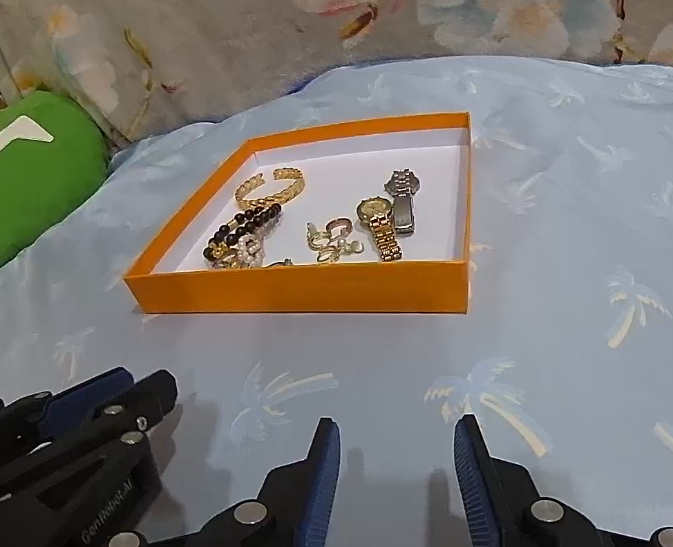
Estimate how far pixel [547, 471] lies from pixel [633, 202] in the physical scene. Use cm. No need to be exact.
approx 20 centimeters
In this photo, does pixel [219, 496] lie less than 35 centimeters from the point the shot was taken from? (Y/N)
Y
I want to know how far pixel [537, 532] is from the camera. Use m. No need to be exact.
That's 0.06 meters.
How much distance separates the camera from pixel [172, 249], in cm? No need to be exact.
It's about 30 centimeters away.
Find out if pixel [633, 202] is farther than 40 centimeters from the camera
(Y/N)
N
